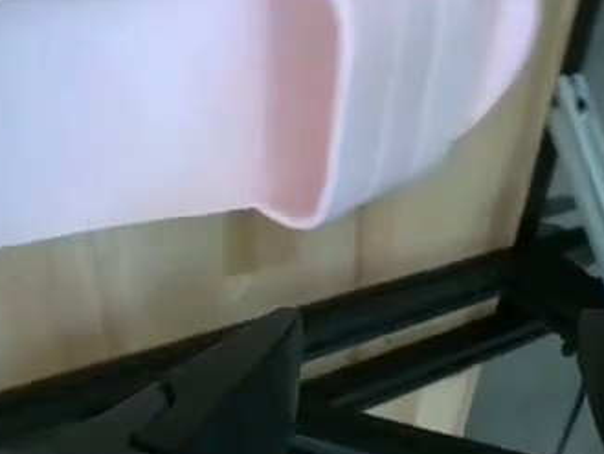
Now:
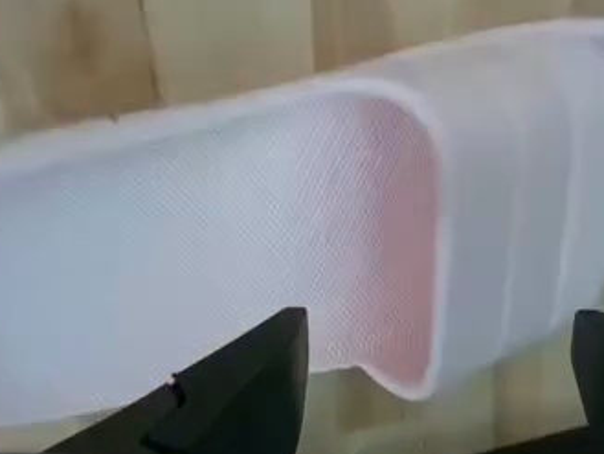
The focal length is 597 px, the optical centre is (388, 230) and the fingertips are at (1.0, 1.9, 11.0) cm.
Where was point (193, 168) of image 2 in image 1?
[113, 18]
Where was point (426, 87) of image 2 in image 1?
out of view
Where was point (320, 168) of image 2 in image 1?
[230, 27]
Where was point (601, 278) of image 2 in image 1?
[448, 139]
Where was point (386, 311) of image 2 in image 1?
[282, 155]
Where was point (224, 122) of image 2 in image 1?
out of view
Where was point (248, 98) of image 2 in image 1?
out of view
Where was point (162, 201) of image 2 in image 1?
[80, 45]
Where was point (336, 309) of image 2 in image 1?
[237, 153]
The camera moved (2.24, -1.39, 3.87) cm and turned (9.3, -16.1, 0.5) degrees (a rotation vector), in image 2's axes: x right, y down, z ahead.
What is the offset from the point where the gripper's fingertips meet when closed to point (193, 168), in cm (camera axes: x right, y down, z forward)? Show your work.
In image 1: (113, 18)
Lens distortion: small
Without the rotation = (113, 18) rotated by (-9.3, 16.1, -0.5) degrees = (303, 136)
Disparity in x = 303 - 193 = 110 px
Pixels from centre = 303 - 388 = -85 px
Depth = (focal length * move right - pixels from centre * move ahead) / disparity = (597 * 2.24 - (-85) * 3.87) / 110 = (1337.28 - (-328.95)) / 110 = 1666.23 / 110 = 15.1 cm
Right of the camera = (x - centre x) * depth / focal length = (193 - 388) * 15.1 / 597 = -4.9 cm
Down from the camera = (y - centre y) * depth / focal length = (168 - 230) * 15.1 / 597 = -1.6 cm
From the fingertips = (right, down, depth) - fingertips = (-4.9, -1.6, 15.1) - (1.0, 1.9, 11.0) = (-5.9, -3.5, 4.1) cm
Between the fingers? no
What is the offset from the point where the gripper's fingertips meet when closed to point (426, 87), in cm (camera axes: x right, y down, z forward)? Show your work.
In image 1: out of view, so can't triangulate
Depth ~ 13.9 cm
Right of the camera = (x - centre x) * depth / focal length = (426 - 388) * 13.9 / 597 = 0.9 cm
Down from the camera = (y - centre y) * depth / focal length = (87 - 230) * 13.9 / 597 = -3.3 cm
From the fingertips = (right, down, depth) - fingertips = (0.9, -3.3, 13.9) - (1.0, 1.9, 11.0) = (-0.1, -5.2, 2.9) cm
Between the fingers? no
